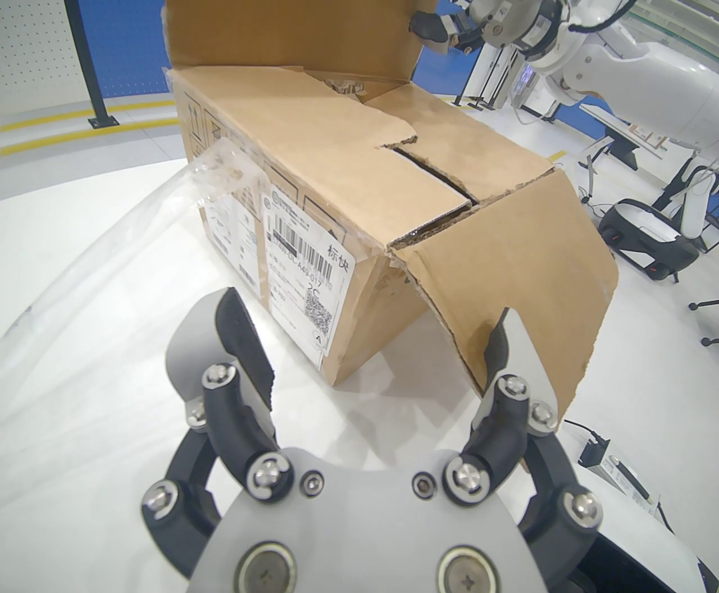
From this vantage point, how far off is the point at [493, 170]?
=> About 258 mm.
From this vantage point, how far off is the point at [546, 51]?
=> About 279 mm.
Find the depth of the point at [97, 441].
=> About 175 mm.
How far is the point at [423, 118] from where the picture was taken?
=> About 309 mm.
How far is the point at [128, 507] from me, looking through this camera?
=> About 159 mm.
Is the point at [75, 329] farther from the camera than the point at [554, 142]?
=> No.
